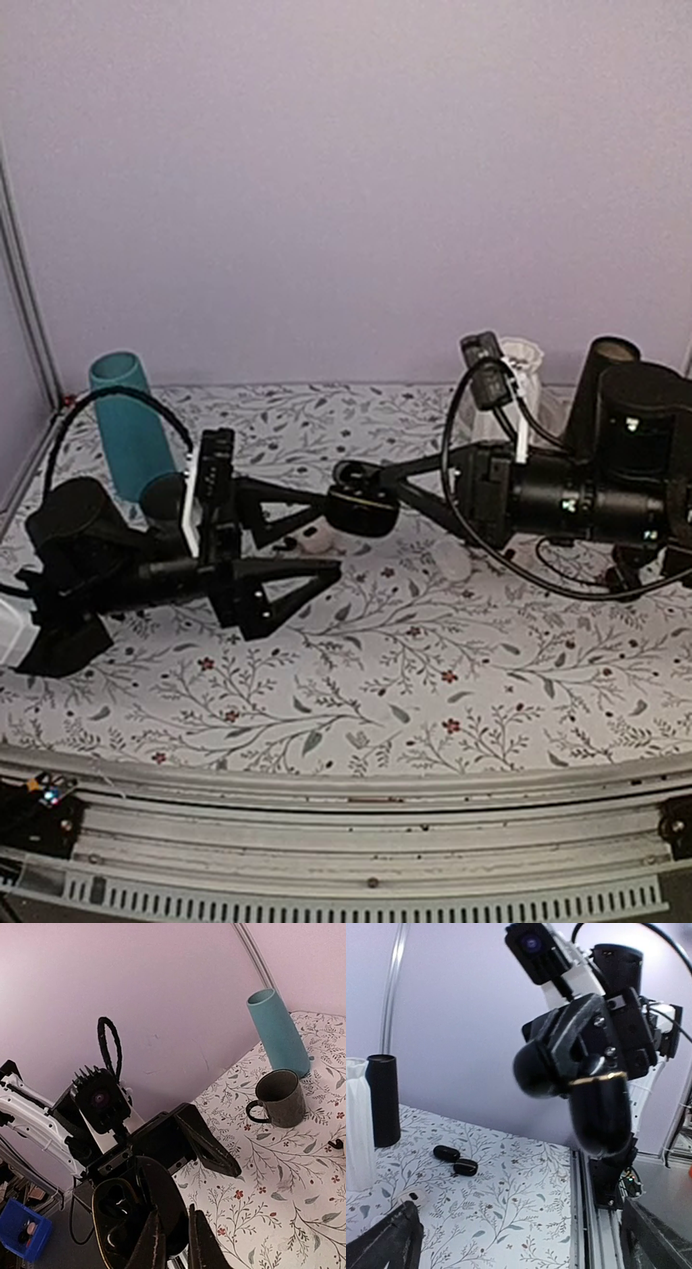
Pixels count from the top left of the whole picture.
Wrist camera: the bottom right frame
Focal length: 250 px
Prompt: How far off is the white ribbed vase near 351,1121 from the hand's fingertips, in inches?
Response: Approx. 14.3 in

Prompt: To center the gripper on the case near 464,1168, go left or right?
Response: Left

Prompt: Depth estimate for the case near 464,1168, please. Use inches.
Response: Approx. 19.8 in

